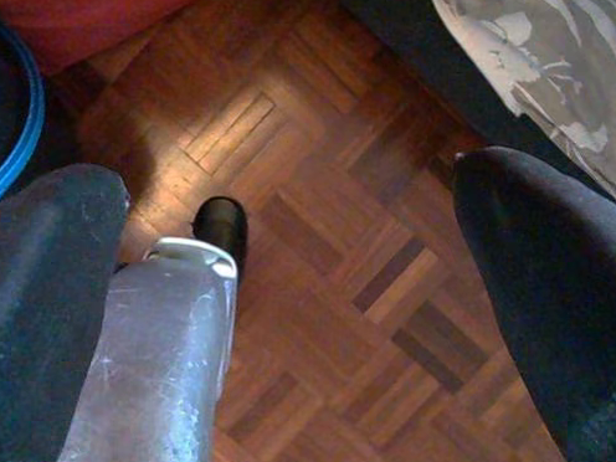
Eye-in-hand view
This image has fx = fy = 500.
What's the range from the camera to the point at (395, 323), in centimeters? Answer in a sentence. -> The point at (395, 323) is at a depth of 67.4 centimeters.
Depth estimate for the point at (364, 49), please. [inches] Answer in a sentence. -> The distance between the lens and the point at (364, 49) is 25.3 inches.
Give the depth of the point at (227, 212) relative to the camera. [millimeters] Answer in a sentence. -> The distance from the camera to the point at (227, 212) is 635 millimeters.
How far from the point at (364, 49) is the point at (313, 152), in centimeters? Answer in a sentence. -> Going straight from the point at (313, 152) to the point at (364, 49) covers 14.5 centimeters.
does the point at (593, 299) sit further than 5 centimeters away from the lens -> yep
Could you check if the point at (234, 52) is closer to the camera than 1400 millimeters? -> yep
